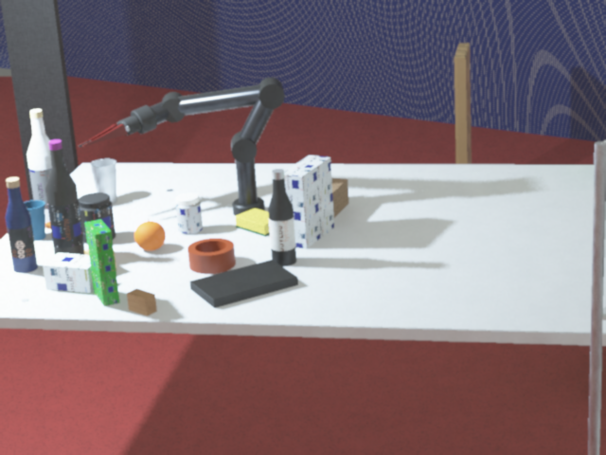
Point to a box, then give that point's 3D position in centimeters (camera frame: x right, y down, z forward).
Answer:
(102, 263), at (-44.8, 7.9, 291.0)

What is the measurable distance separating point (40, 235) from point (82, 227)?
0.439 ft

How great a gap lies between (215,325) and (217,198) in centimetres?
80.4

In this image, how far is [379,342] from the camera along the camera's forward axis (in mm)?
4335

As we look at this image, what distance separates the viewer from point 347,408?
393.5 centimetres

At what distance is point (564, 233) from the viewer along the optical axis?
3188 millimetres

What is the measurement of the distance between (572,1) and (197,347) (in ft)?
8.915

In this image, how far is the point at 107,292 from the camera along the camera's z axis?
9.636 ft

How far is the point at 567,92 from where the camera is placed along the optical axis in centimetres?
619.6

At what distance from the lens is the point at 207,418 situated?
12.881 ft

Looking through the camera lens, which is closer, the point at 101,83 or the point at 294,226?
the point at 294,226

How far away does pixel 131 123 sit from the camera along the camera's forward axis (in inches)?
133.41

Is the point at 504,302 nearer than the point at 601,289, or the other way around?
the point at 601,289

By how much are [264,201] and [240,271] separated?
44.8cm

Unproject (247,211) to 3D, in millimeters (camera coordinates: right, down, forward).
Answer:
(-144, -41, 3373)

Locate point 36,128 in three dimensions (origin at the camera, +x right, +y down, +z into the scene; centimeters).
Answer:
(-69.7, -25.9, 340.5)

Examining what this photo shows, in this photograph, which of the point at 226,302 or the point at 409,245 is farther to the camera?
the point at 409,245

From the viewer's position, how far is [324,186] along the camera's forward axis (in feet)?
10.630
